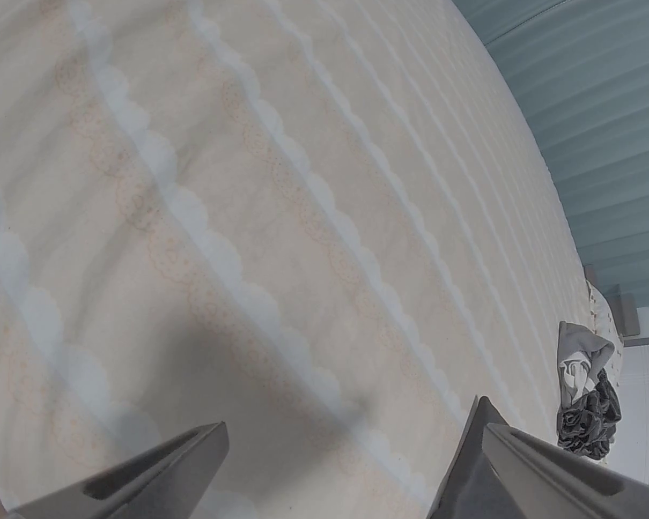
the surface at (103,263) depth (from camera) (cm):
10
closer: the surface at (377,349) or the surface at (580,228):
surface at (377,349)
camera range to the surface at (99,230) (cm):
10
depth reading for the surface at (423,153) (cm):
27
more remote of the surface at (273,63) and the surface at (260,424):
surface at (273,63)
distance from the surface at (273,63) to the surface at (423,153) (cm):
16
Euclidean distance the surface at (103,263) to the surface at (580,228) (cm):
180
